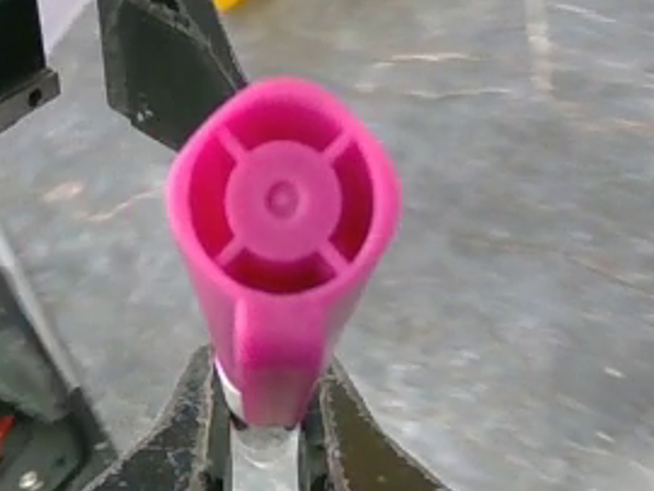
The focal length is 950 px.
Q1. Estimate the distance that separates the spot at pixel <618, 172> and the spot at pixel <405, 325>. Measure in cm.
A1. Around 11.7 centimeters.

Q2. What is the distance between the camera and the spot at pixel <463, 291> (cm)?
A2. The depth is 43.5 centimeters.

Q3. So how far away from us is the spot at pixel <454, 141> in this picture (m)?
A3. Roughly 0.471 meters.

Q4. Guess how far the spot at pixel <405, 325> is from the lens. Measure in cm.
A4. Looks like 44.5 centimeters.

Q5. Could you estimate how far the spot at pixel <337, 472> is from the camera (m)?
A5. Looks like 0.096 meters.

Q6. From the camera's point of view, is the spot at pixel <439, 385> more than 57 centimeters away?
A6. No

